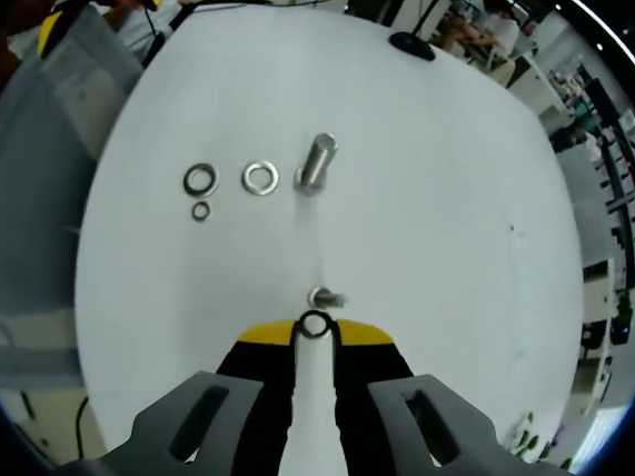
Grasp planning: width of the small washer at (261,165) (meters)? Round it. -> 0.03 meters
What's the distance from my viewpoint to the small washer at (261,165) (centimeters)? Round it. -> 22 centimeters
